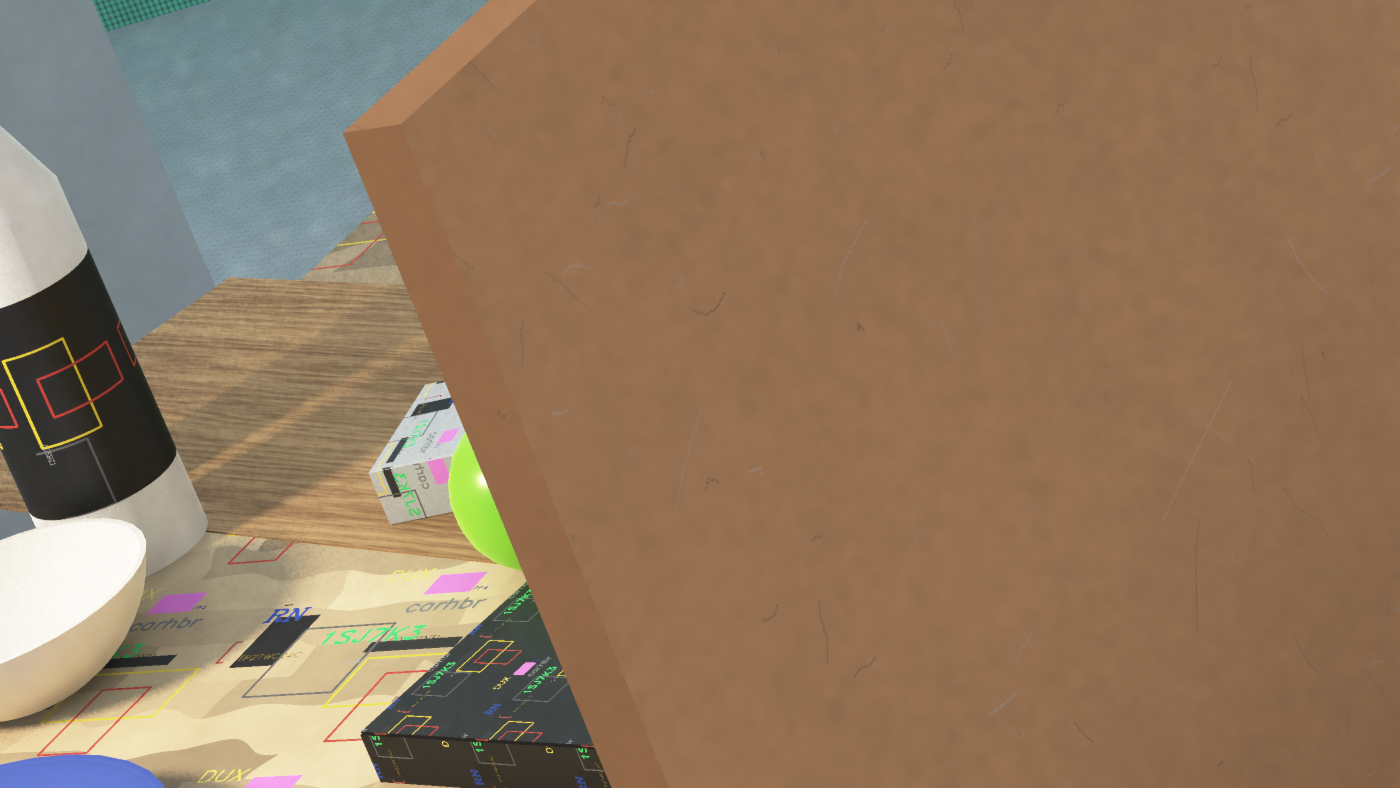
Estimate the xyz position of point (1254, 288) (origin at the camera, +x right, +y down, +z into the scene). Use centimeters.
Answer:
(20.4, -3.9, 163.4)

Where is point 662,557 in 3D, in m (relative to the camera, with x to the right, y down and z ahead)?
(-0.011, 0.048, 1.295)

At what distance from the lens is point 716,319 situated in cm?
133.0

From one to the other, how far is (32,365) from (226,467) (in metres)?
0.162

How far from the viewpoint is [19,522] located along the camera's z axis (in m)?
2.600

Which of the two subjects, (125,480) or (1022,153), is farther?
(125,480)

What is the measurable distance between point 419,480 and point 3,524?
617 mm

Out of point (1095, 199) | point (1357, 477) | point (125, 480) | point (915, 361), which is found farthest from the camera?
point (125, 480)

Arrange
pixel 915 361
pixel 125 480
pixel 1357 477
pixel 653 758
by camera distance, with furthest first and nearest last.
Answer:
1. pixel 125 480
2. pixel 1357 477
3. pixel 915 361
4. pixel 653 758

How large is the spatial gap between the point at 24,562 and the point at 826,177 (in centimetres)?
79.2

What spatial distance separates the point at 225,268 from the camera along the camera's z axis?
4.796m

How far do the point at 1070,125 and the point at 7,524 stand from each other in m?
1.202

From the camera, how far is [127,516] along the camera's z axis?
6.855ft

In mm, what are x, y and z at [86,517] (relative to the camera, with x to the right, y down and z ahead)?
(-288, 58, 2087)

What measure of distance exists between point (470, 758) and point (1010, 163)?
414 mm

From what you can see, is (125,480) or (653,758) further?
(125,480)

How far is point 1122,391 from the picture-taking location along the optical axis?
1.541 meters

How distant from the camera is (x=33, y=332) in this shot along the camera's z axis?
6.726ft

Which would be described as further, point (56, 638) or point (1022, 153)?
point (56, 638)

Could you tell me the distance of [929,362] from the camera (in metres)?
1.433

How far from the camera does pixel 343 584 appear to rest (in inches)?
79.32

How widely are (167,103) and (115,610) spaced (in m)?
3.489

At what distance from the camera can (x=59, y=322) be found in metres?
2.054
